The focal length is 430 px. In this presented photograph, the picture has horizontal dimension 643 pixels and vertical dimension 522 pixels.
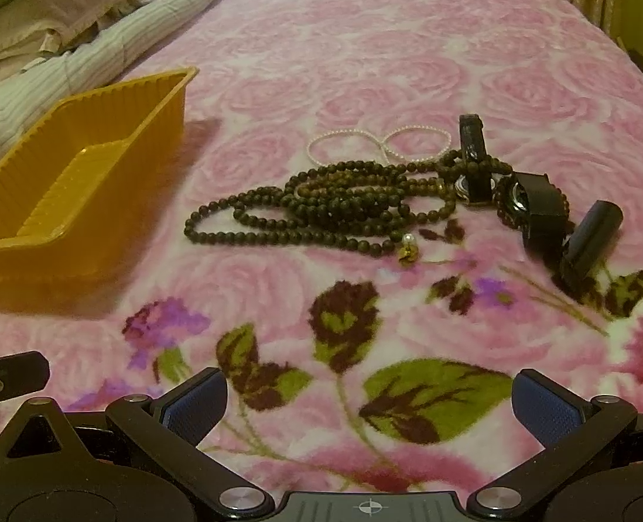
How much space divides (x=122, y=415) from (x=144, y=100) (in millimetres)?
421

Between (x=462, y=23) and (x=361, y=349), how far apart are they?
58.4 centimetres

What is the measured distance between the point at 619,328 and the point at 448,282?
10.3cm

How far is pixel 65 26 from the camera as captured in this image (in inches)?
22.60

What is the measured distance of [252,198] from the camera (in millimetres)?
326

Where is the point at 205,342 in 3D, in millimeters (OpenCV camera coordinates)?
(-67, 47, 244)

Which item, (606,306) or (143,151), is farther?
(143,151)

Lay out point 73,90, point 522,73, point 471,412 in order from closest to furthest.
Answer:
point 471,412
point 522,73
point 73,90

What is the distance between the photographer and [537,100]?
36.9 cm

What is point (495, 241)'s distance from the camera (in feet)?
0.847

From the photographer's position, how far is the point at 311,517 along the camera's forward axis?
0.052 meters

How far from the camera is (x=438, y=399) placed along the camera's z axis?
19.4 centimetres

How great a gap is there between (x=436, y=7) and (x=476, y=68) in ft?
1.091

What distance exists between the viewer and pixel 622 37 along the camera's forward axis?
152.9cm

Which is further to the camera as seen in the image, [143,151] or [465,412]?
[143,151]

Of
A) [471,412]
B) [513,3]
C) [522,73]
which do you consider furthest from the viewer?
[513,3]

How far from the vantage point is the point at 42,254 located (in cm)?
26.5

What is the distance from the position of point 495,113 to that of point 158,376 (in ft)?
1.142

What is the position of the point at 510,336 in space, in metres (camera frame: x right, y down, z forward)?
(0.097, 0.039, 0.209)

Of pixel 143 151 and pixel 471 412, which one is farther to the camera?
pixel 143 151

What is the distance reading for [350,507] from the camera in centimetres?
5.4

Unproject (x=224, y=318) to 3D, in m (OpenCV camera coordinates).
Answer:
(-0.058, 0.034, 0.255)

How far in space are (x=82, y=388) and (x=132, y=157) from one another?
0.633ft
